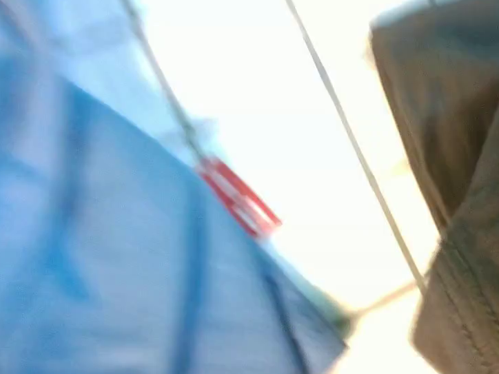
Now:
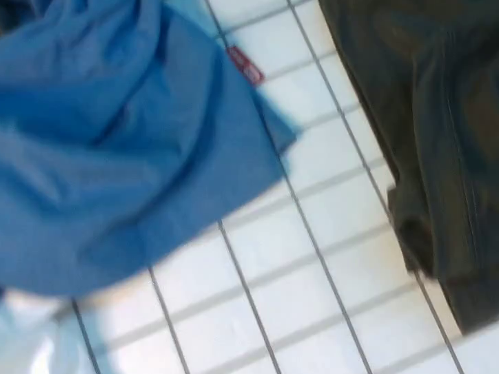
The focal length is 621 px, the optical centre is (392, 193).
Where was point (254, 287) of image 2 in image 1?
out of view
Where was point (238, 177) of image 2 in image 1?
out of view
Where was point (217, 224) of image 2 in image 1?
out of view
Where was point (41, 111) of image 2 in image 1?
out of view
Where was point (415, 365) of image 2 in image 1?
out of view
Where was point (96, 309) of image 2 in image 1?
out of view
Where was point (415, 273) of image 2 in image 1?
out of view
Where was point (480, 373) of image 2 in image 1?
out of view
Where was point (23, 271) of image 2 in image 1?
out of view
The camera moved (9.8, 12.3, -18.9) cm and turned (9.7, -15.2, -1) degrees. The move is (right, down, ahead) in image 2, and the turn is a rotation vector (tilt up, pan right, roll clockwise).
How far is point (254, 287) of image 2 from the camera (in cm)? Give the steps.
In image 1: out of view, so can't triangulate
Estimated depth ~ 36.2 cm
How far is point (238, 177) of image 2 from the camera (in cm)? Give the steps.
In image 1: out of view, so can't triangulate
Estimated depth ~ 36.5 cm
